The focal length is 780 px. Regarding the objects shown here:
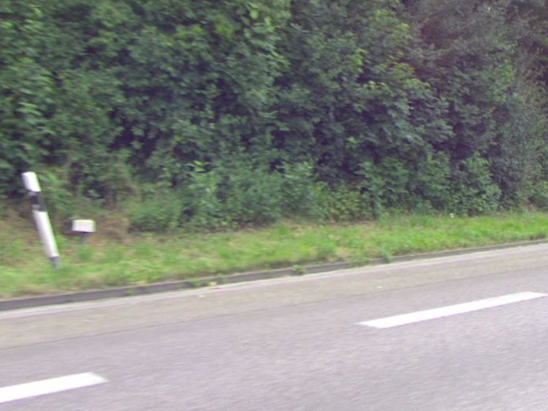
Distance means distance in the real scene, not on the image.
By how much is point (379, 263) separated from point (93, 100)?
16.9 ft

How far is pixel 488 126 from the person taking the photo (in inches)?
727

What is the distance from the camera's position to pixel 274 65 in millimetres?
15159

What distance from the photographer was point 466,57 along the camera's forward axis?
1815cm

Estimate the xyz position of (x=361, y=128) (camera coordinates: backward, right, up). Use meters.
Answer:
(-16.12, 1.80, 1.54)

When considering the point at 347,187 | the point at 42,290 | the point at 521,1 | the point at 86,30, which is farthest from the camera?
the point at 521,1

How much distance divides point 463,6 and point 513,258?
926 cm

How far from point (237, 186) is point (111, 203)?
2437 millimetres

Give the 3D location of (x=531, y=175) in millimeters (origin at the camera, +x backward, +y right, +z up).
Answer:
(-19864, 6476, 745)

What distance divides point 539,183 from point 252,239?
11137 millimetres

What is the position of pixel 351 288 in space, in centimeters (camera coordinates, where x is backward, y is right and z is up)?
(-957, 94, -96)

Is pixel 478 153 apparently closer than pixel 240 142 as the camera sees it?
No

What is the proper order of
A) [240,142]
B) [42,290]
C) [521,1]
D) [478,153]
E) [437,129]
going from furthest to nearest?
[521,1], [478,153], [437,129], [240,142], [42,290]

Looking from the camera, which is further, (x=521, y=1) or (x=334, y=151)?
(x=521, y=1)

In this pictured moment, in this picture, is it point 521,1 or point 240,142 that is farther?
point 521,1

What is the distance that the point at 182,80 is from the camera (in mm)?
13273

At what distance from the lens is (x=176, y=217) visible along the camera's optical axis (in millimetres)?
12586

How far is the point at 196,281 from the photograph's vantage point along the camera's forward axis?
9.76 metres

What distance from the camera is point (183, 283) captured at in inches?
380

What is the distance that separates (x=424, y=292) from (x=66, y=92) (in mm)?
6318

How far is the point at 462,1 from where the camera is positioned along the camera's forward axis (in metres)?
17.8

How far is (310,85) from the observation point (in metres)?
15.4

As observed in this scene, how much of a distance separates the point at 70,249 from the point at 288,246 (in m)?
3.22
